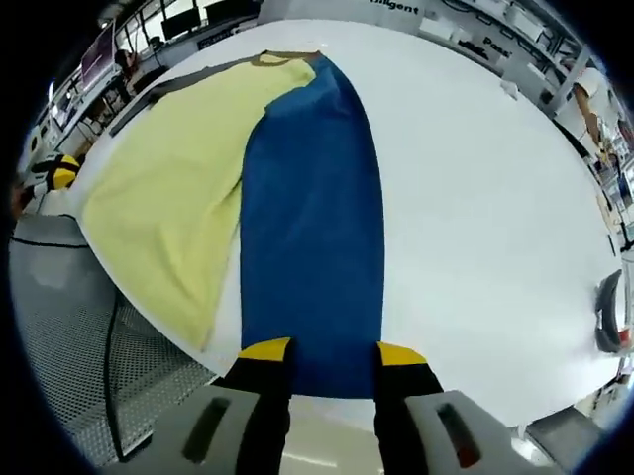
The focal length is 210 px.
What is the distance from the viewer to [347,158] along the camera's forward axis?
16.5cm

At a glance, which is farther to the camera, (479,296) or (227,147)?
(227,147)

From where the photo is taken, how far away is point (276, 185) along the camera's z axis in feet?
0.50

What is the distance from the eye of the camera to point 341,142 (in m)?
0.17

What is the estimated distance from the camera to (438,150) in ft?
0.60

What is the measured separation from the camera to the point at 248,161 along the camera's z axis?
153mm

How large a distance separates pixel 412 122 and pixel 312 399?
0.28m

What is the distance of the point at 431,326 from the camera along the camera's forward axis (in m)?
0.13

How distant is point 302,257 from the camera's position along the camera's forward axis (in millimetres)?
137

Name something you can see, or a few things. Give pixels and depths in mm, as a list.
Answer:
- blue sleeve (312, 218): 146 mm

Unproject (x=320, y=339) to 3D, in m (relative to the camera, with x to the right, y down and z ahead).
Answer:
(-0.006, 0.057, 0.120)

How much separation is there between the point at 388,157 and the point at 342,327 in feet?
0.49

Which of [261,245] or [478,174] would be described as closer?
[261,245]

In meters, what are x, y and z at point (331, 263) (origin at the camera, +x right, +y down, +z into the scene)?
(0.001, 0.010, 0.137)

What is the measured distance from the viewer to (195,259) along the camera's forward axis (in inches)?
5.17

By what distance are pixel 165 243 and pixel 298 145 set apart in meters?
0.14

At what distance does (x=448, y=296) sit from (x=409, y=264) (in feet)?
0.13
